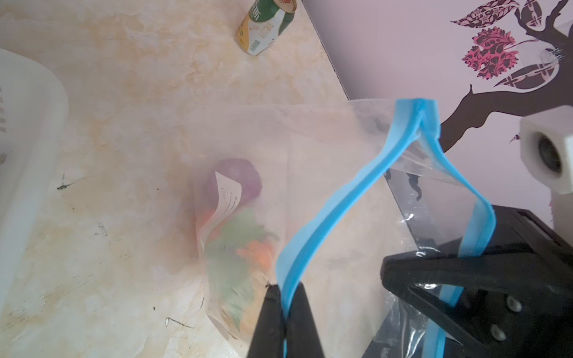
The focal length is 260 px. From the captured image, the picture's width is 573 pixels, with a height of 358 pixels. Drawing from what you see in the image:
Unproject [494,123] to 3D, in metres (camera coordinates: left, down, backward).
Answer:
(-0.413, -0.105, -0.522)

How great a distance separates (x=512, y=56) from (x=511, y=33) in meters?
0.04

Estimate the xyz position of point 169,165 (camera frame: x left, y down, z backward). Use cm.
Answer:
(15.8, -1.9, -35.3)

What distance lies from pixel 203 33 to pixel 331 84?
1.030 feet

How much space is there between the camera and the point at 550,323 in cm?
14.1

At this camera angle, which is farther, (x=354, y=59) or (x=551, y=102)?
(x=354, y=59)

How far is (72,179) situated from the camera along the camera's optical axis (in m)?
0.29

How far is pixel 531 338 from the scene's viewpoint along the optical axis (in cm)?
14.8

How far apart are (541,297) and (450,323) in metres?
0.05

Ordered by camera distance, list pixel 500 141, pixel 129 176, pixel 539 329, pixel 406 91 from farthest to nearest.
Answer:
pixel 406 91 → pixel 500 141 → pixel 129 176 → pixel 539 329

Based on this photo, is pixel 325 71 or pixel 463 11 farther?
pixel 325 71

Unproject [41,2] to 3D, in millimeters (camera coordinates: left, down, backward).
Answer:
(304, -205, -300)

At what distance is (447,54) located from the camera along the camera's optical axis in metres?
0.53

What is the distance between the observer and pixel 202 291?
345 millimetres

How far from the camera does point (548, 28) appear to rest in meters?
0.42

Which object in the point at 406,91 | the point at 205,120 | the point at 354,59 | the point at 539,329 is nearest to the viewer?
the point at 539,329

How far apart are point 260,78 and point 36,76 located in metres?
0.34

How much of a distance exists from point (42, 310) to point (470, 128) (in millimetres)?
716

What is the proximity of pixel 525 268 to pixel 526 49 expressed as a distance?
49.9cm

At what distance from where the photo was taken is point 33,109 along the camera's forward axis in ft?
0.73

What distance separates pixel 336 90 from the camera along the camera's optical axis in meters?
0.62

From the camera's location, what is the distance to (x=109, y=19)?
13.55 inches

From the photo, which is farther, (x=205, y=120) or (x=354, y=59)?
(x=354, y=59)
